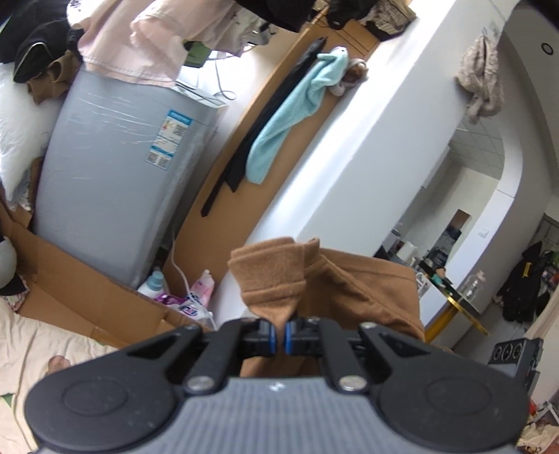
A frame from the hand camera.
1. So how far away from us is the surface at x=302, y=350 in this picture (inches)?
Approximately 3.8 in.
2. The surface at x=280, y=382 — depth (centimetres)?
Approximately 5.8 cm.
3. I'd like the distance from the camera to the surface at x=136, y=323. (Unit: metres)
Approximately 0.662 m.
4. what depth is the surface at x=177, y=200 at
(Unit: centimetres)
Approximately 74.4 cm.
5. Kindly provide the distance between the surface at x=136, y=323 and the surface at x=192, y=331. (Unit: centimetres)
Approximately 73.4 cm.
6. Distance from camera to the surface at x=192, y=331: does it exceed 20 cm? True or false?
False.
